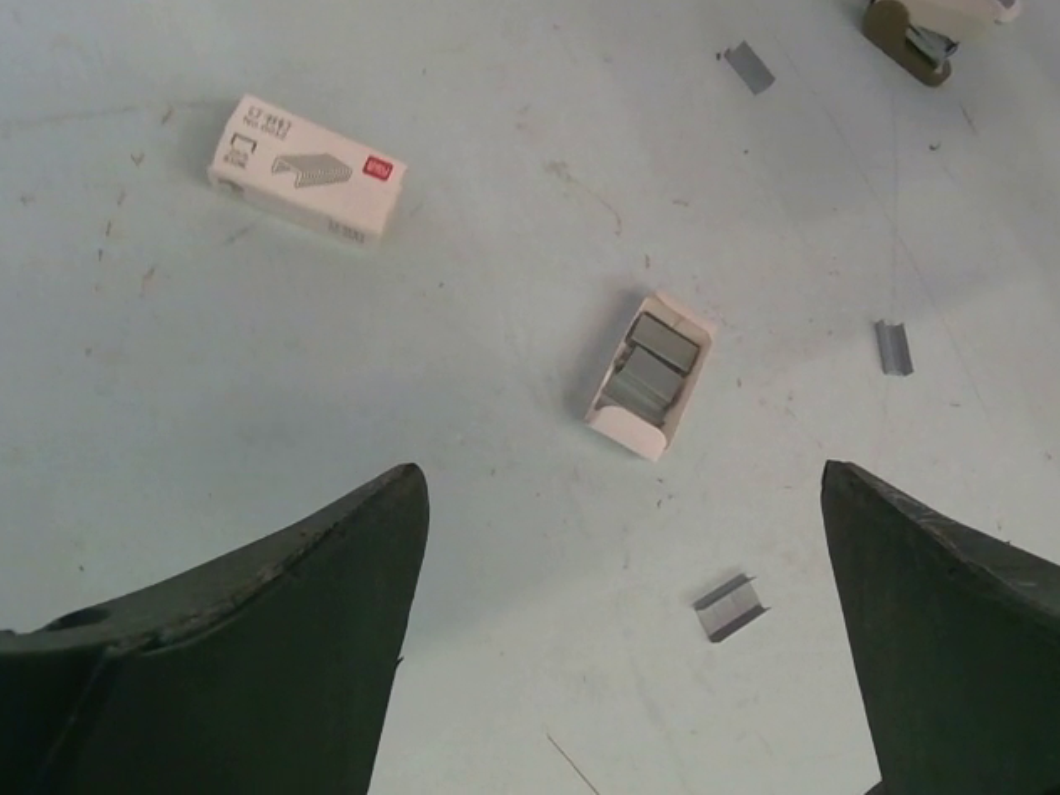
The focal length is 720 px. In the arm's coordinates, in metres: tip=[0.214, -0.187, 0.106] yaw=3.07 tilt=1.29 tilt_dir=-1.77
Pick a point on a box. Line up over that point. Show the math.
Box: at (294, 166)
Spot straight below the gripper: (497, 555)
Offset right in the image ≈ -0.079 m
Offset up in the image ≈ 0.116 m
Image right, in the arm's axes = (cos(yaw), sin(yaw)) = (cos(3.07), sin(3.07)) = (-0.997, 0.072)
Image up, in the arm's axes = (-sin(yaw), cos(yaw)) = (-0.072, -0.997)
Move = offset right × image right + offset up × image up = -0.079 × (-0.997, 0.072) + 0.116 × (-0.072, -0.997) = (0.070, -0.121) m
Goal = tip + move = (0.214, -0.187) + (0.070, -0.121) = (0.284, -0.308) m
Distance to move = √(0.070² + (-0.121)²) = 0.140 m
Lined up before the move (within 0.02 m)? 0.140 ≥ 0.02, so no
